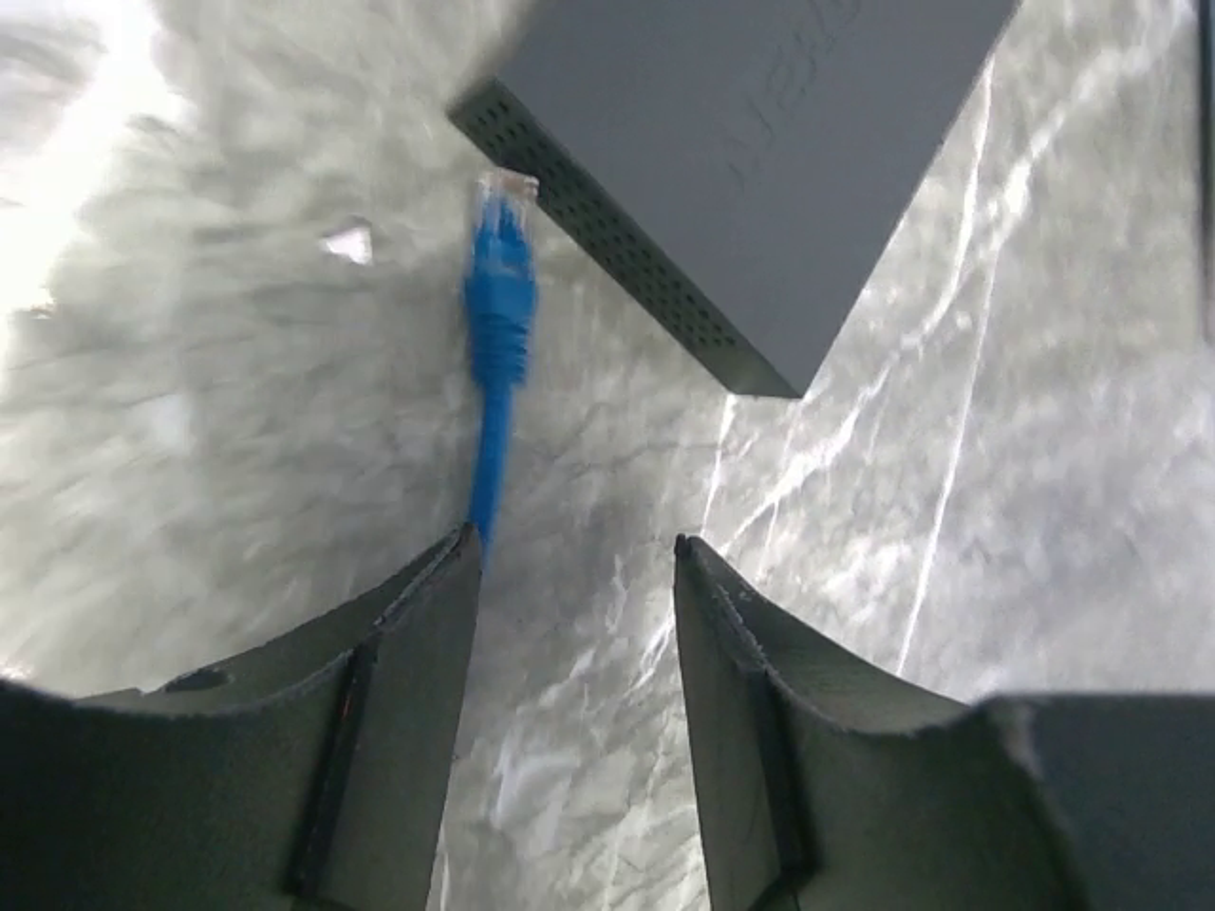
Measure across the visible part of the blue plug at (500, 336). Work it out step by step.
True size ≈ 6.5 cm
Endpoints: (500, 198), (500, 500)
Size in pixels = 500 - 198 = 302 px
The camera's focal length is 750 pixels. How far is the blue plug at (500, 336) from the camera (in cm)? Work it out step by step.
Depth = focal length · true size / size in pixels = 750 · 6.5 / 302 = 16.1 cm
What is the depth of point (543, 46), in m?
0.13
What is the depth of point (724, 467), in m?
0.20
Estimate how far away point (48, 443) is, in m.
0.12
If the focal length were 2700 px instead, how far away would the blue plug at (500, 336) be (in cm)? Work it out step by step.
Depth = focal length · true size / size in pixels = 2700 · 6.5 / 302 = 58.1 cm
